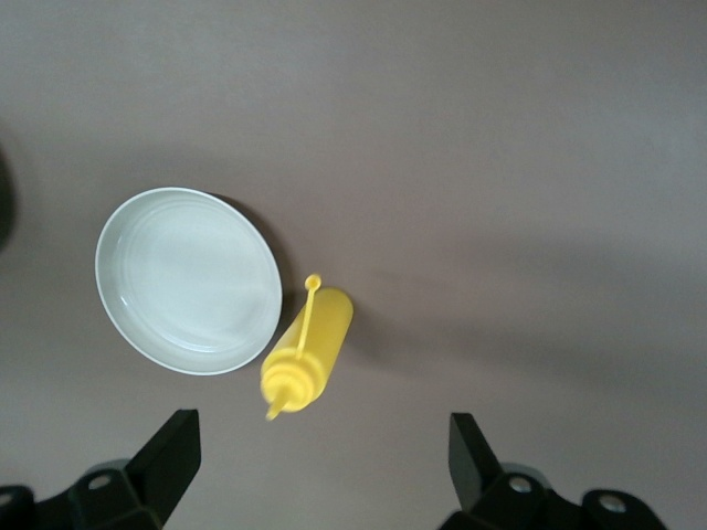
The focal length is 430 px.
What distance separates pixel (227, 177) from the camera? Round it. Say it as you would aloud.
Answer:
Forty-one centimetres
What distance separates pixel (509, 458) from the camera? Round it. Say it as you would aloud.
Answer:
Forty-five centimetres
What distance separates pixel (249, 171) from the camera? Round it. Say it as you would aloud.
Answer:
Forty-one centimetres
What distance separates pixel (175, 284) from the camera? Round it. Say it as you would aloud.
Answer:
Forty-five centimetres
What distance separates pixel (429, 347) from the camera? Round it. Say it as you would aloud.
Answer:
Forty-three centimetres
